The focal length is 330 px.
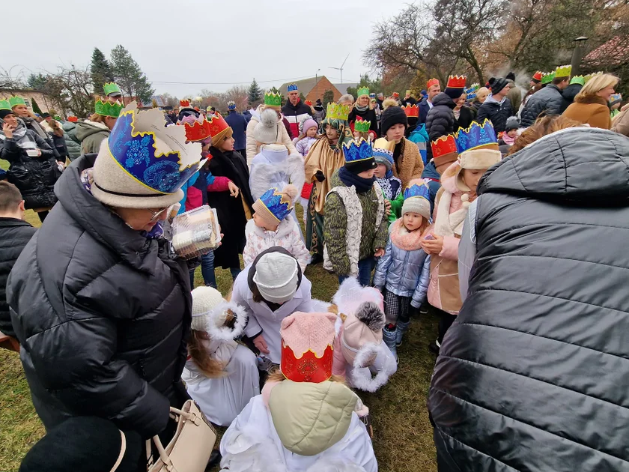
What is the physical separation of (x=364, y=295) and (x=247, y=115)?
7.27 meters

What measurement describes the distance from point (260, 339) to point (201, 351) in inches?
18.4

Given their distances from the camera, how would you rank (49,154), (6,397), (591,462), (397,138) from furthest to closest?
1. (49,154)
2. (397,138)
3. (6,397)
4. (591,462)

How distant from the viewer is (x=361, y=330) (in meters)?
2.12

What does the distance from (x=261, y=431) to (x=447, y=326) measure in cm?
187

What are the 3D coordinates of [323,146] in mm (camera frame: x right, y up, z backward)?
(122, 1262, -4741)

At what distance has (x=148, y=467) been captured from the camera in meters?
1.42

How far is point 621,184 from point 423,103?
7.84 m

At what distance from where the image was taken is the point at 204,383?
2406mm

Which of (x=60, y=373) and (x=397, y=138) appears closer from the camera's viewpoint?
(x=60, y=373)

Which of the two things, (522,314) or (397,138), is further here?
(397,138)

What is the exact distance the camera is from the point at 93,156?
1460 mm

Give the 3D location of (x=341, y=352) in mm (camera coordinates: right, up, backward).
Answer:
(180, -787, -2240)

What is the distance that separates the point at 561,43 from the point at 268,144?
20.1 meters

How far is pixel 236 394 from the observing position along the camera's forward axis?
2.40m

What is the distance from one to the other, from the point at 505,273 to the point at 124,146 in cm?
139

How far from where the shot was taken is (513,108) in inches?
341

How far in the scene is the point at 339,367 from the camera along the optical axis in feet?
7.56

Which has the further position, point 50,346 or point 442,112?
point 442,112

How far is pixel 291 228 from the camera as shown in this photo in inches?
125

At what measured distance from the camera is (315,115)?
10692 mm

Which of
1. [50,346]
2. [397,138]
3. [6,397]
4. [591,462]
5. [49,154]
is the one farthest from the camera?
[49,154]

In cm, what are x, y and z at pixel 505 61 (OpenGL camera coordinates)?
(1159, 1059, -2065)
